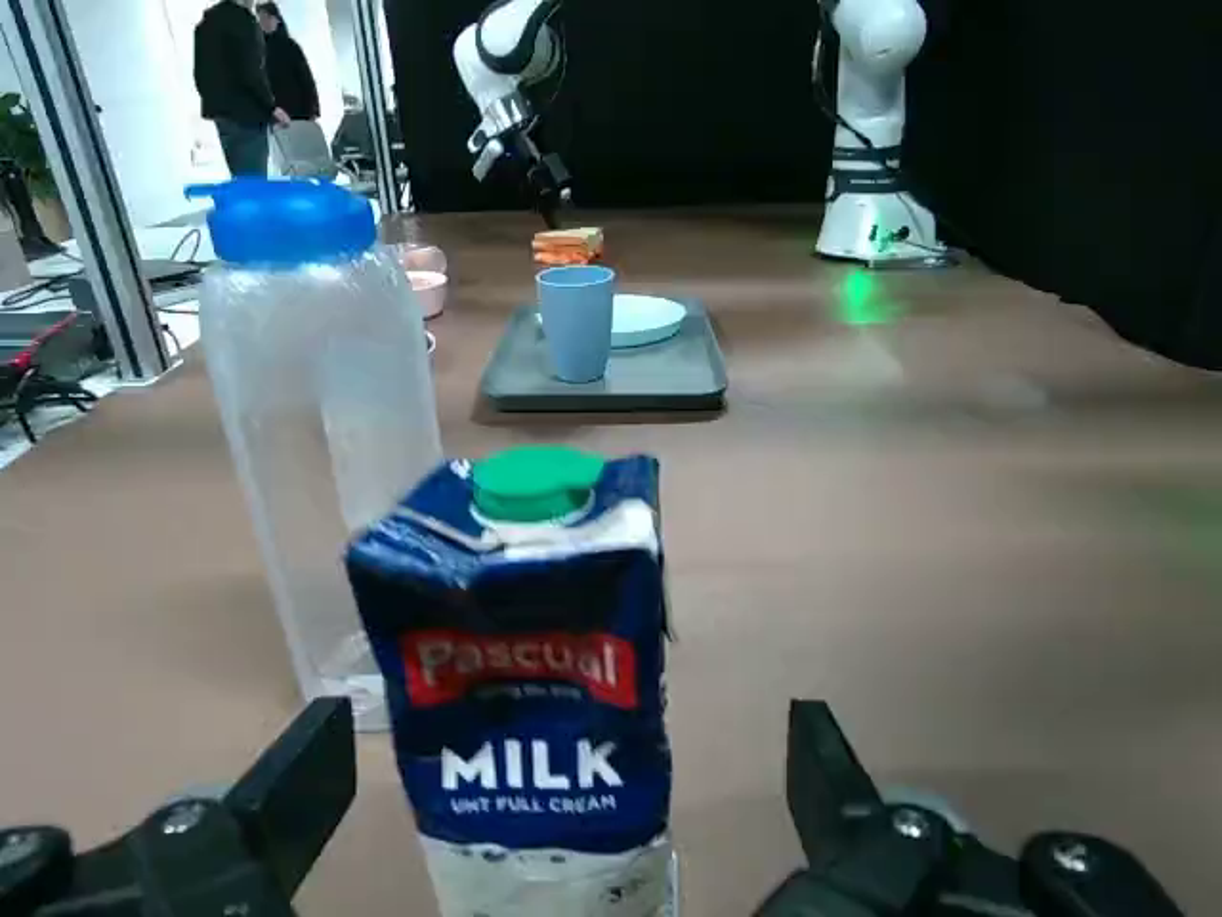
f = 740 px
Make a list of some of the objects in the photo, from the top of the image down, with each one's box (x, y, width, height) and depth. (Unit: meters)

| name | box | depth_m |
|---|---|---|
| clear plastic bottle | [189, 180, 252, 550] | 0.285 |
| blue cup | [537, 266, 80, 118] | 0.722 |
| pink bowl | [407, 269, 42, 50] | 1.013 |
| white plate | [611, 294, 76, 56] | 0.876 |
| gray tray | [481, 300, 246, 113] | 0.786 |
| blue milk carton | [346, 447, 326, 470] | 0.158 |

